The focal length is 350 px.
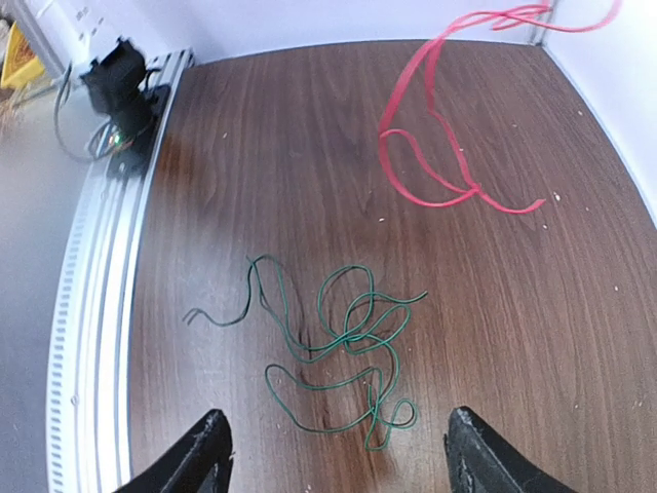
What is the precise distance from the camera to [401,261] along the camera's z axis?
14.00 inches

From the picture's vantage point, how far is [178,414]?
0.962ft

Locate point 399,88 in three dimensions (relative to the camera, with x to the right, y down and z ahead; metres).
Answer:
(0.096, -0.226, 0.467)

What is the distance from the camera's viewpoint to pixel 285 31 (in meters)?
0.566

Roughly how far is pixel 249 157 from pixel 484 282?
12.47 inches

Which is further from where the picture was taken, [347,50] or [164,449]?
[347,50]

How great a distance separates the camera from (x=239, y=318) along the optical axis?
33.6 cm

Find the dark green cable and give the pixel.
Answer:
[332,344]

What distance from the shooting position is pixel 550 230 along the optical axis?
1.183 ft

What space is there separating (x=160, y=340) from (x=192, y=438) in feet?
0.983

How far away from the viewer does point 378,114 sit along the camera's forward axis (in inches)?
17.84

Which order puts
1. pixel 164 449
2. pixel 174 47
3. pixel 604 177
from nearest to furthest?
pixel 164 449, pixel 604 177, pixel 174 47

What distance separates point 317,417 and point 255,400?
61 millimetres

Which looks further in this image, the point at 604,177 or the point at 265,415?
the point at 604,177

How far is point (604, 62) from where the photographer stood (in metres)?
0.416

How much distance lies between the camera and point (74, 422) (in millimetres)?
282

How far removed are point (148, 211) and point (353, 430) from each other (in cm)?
35.1

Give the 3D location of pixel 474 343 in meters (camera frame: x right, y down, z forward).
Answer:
(0.138, 0.097, 0.312)
